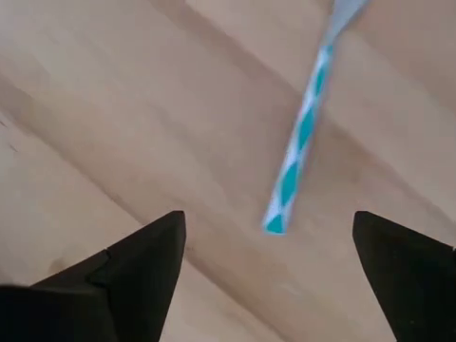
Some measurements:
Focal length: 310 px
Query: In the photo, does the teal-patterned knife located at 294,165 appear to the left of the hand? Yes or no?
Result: no
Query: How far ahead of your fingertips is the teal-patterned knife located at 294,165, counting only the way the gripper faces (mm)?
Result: Around 84 mm forward.
